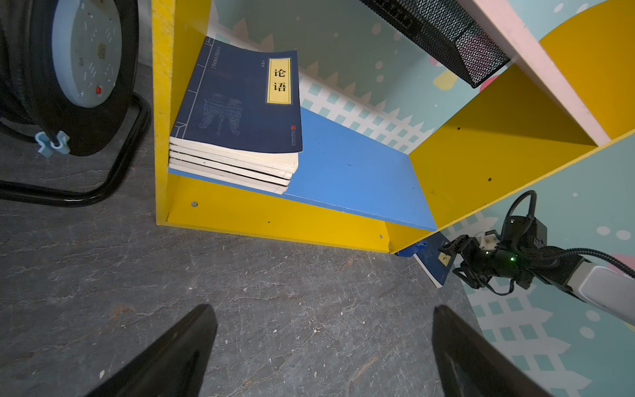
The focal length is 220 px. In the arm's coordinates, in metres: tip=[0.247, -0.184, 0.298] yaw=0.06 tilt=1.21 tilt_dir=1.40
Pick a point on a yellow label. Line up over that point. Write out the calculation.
Yellow label: at (278, 81)
Spot straight below the gripper: (205, 362)
Error right in the picture ≈ -0.026 m (measured in the arm's xy plane; from this camera angle, the point appears right of the landing spot)
Error up in the picture ≈ 0.277 m
Picture right, in the arm's axes = (cos(yaw), sin(yaw)) = (cos(0.06), sin(0.06)) = (0.998, 0.060)
Picture up, in the arm's axes = (-sin(yaw), cos(yaw)) = (-0.060, 0.998)
Move = error right × picture right + error up × picture up = -0.026 × (0.998, 0.060) + 0.277 × (-0.060, 0.998) = (-0.043, 0.275) m
Goal = tip + move = (0.247, -0.184) + (-0.043, 0.275) = (0.204, 0.091) m
Distance to move = √((-0.043)² + 0.275²) = 0.278 m
Lined up to begin with (within 0.02 m)? 0.278 ≥ 0.02, so no
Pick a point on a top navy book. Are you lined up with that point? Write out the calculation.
Top navy book: at (239, 110)
Spot straight below the gripper: (205, 362)
Error right in the picture ≈ -0.060 m (measured in the arm's xy plane; from this camera angle, the point appears right of the landing spot)
Error up in the picture ≈ 0.211 m
Picture right, in the arm's axes = (cos(yaw), sin(yaw)) = (cos(0.06), sin(0.06)) = (0.998, 0.060)
Picture up, in the arm's axes = (-sin(yaw), cos(yaw)) = (-0.060, 0.998)
Move = error right × picture right + error up × picture up = -0.060 × (0.998, 0.060) + 0.211 × (-0.060, 0.998) = (-0.073, 0.207) m
Goal = tip + move = (0.247, -0.184) + (-0.073, 0.207) = (0.174, 0.023) m
Distance to move = √((-0.073)² + 0.207²) = 0.219 m
Lined up (within 0.02 m)? 0.219 ≥ 0.02, so no
